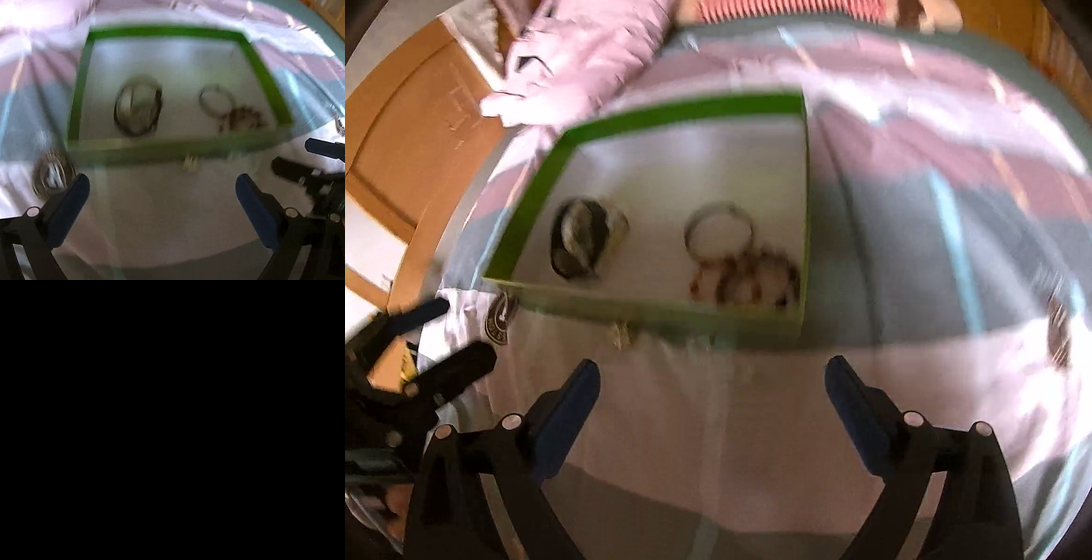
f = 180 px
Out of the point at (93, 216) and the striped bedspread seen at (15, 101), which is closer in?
the point at (93, 216)
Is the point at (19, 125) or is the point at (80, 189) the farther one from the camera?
the point at (19, 125)
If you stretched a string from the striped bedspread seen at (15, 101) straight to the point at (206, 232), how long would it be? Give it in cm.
about 38.2 cm
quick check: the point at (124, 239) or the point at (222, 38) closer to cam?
the point at (124, 239)
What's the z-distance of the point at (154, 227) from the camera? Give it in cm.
about 19.8 cm
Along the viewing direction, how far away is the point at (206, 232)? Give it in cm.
about 20.2 cm
